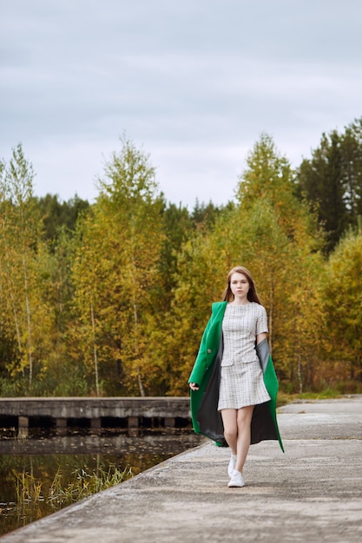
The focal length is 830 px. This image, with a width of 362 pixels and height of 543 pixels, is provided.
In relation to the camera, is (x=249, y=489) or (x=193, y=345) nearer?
(x=249, y=489)

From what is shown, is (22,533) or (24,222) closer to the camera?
(22,533)

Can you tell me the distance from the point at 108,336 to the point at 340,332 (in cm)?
867

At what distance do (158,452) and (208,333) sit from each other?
10.3 m

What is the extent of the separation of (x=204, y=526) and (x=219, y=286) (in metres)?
24.6

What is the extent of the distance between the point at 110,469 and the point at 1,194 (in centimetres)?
1816

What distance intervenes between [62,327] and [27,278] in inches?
155

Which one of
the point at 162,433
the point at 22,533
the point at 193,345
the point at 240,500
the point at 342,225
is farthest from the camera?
the point at 342,225

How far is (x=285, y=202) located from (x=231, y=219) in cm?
1003

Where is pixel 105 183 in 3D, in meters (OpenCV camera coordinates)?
(-2.90, -3.38, 32.03)

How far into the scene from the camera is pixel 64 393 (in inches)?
1145

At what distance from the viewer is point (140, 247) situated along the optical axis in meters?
30.8

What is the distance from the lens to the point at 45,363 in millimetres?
30297

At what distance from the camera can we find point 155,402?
2336 centimetres

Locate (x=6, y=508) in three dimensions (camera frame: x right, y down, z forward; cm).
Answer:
(-228, 310, 1089)

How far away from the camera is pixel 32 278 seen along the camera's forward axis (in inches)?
1218

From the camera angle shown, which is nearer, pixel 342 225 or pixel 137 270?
pixel 137 270

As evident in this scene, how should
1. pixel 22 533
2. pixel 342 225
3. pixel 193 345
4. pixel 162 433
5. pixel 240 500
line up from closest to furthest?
pixel 22 533 < pixel 240 500 < pixel 162 433 < pixel 193 345 < pixel 342 225

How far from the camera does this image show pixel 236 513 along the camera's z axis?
5.88 meters

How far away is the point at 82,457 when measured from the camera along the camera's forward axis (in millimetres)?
16656

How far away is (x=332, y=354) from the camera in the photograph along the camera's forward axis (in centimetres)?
3131

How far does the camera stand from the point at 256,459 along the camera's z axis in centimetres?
960

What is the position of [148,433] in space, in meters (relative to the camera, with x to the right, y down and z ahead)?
(-0.87, 4.29, 22.09)
